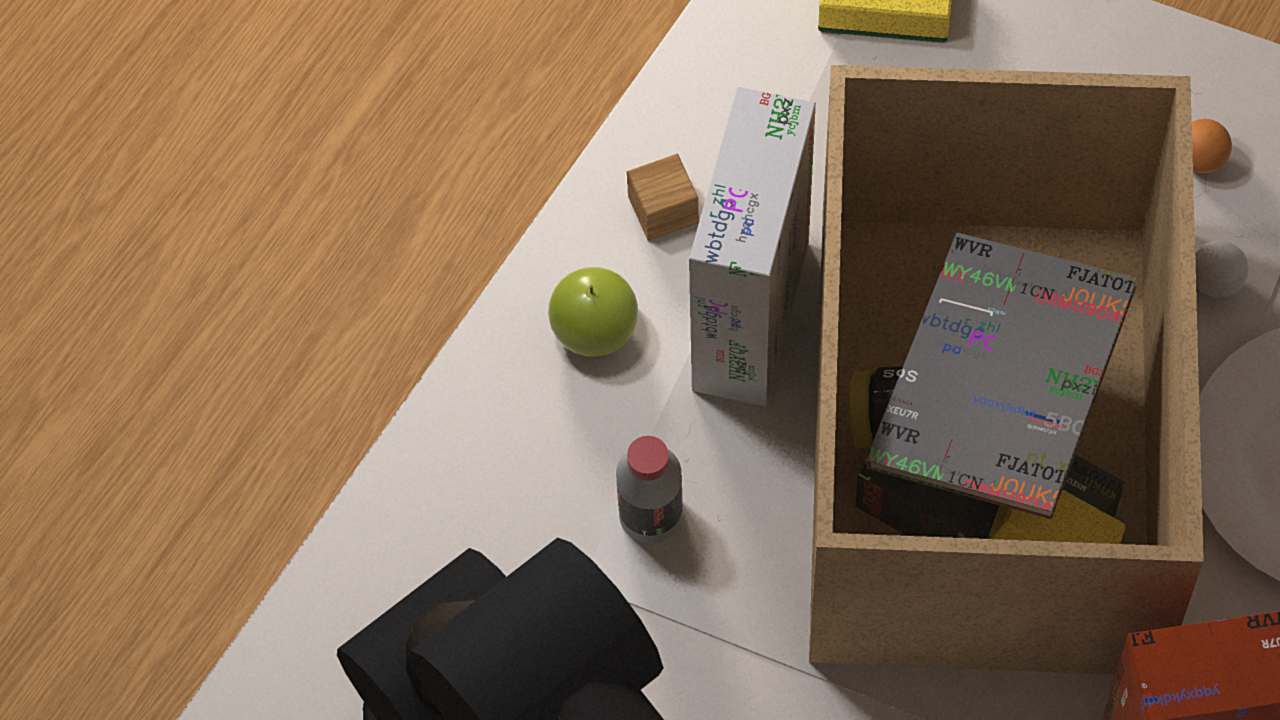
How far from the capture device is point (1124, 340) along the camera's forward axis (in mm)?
2486

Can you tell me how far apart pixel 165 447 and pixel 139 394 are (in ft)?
0.22

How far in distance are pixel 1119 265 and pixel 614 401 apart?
409 millimetres

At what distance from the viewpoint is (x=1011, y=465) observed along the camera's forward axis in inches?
89.35

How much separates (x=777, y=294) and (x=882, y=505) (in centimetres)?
17.8

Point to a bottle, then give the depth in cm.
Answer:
(649, 491), 235.0 cm

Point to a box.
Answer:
(751, 245)

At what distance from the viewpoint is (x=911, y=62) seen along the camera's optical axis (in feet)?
8.54

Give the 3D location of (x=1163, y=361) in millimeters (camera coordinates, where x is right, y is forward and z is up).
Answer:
(381, 2350, -1)

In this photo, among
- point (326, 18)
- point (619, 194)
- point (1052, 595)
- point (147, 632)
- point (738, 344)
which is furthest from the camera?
point (326, 18)

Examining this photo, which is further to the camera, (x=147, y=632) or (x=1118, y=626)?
(x=147, y=632)

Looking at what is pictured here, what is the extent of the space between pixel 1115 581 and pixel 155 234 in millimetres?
1426

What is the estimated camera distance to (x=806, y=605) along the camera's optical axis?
239.9 centimetres

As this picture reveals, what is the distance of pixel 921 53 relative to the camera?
260.7cm

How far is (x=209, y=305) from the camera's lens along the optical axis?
3299 millimetres

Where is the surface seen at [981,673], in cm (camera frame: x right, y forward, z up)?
(25.1, 237.2, -23.0)

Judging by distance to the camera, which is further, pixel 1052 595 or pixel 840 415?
pixel 840 415

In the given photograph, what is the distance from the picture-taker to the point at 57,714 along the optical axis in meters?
3.11

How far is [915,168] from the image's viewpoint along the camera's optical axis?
8.062 feet
